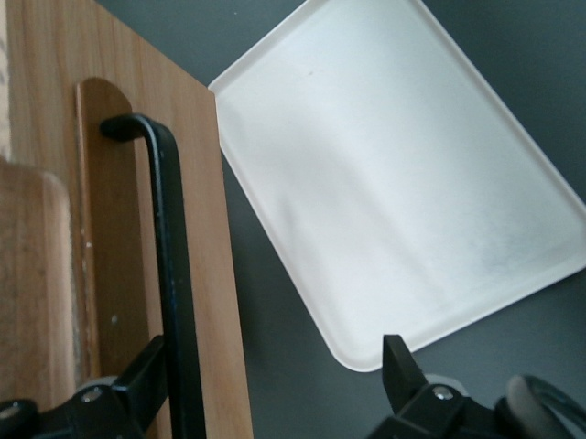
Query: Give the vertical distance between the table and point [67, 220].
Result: 27.4 cm.
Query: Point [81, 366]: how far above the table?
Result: 27.8 cm.
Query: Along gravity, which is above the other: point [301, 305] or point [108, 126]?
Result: Point [108, 126].
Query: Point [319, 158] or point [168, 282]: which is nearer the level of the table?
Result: Point [319, 158].
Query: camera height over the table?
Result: 37.4 cm.
